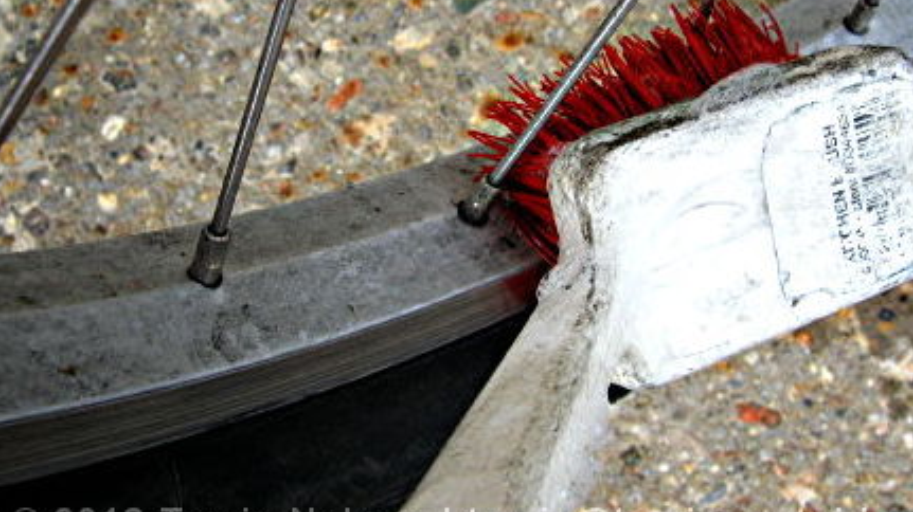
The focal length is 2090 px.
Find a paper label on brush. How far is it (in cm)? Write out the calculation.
Pixel: (848, 195)
Edges: (829, 309), (869, 83)
Apparent size = √((869 − 829)² + (309 − 83)²) = 230 px
True size ≈ 3.9 cm
Distance from the camera = focal length × true size / apparent size = 2090 × 3.9 / 230 = 35.4 cm
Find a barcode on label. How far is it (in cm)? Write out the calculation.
Pixel: (867, 183)
Edges: (863, 100), (871, 276)
Apparent size = √((871 − 863)² + (276 − 100)²) = 176 px
True size ≈ 3.0 cm
Distance from the camera = focal length × true size / apparent size = 2090 × 3.0 / 176 = 35.6 cm
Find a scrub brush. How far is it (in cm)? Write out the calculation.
Pixel: (621, 96)
Edges: (481, 176), (765, 7)
Apparent size = √((765 − 481)² + (176 − 7)²) = 330 px
True size ≈ 5.8 cm
Distance from the camera = focal length × true size / apparent size = 2090 × 5.8 / 330 = 36.7 cm
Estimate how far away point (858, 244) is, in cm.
35.6
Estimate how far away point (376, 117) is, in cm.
43.7
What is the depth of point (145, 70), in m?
0.431
